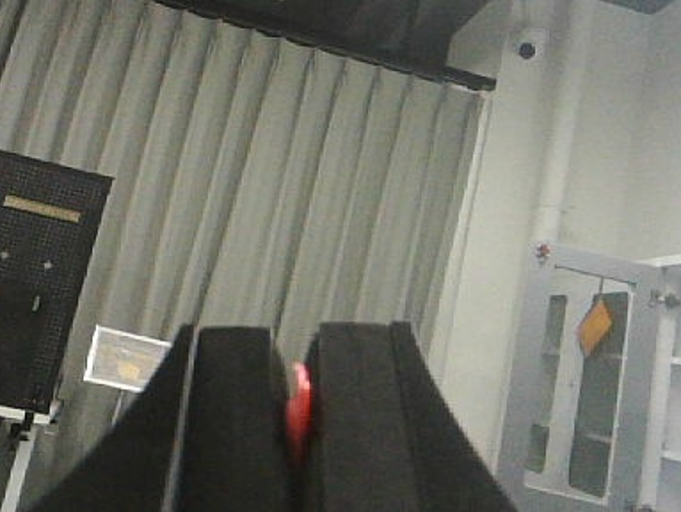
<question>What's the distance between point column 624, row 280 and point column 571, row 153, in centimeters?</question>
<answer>I get 123.9 centimeters.</answer>
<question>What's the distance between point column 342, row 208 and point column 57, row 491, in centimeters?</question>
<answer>I get 378.8 centimeters.</answer>
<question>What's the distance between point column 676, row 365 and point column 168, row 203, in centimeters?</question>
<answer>I get 202.3 centimeters.</answer>
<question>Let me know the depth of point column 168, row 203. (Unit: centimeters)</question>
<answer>I'd estimate 366.7 centimeters.</answer>
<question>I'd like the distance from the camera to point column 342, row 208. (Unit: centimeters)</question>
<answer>I'd say 386.1 centimeters.</answer>
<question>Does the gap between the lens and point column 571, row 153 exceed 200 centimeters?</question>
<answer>Yes</answer>
